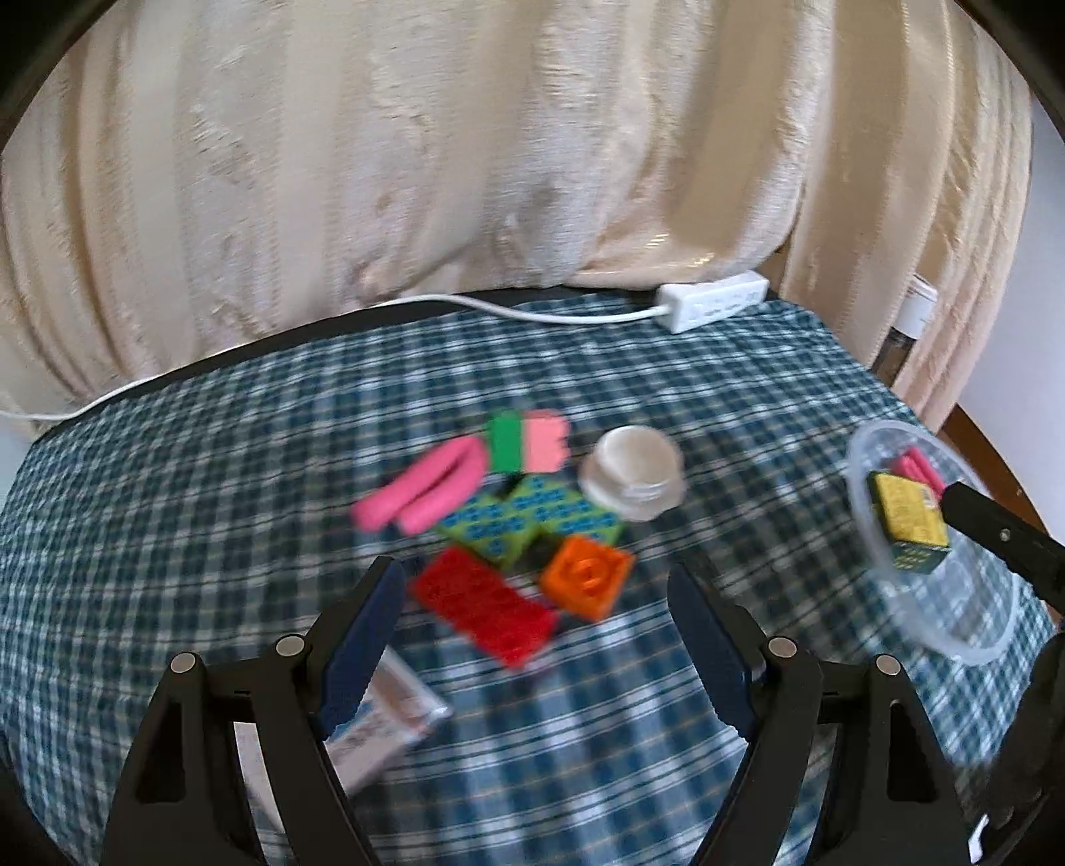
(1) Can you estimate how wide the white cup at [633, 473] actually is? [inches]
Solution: 2.5 in
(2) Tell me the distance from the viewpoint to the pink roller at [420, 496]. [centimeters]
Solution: 20.9 cm
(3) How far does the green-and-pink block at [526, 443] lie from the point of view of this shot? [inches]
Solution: 9.1 in
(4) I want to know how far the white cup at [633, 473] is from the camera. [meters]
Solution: 0.230 m
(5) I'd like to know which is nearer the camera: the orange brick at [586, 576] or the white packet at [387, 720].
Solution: the white packet
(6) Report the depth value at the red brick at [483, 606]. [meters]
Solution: 0.174 m
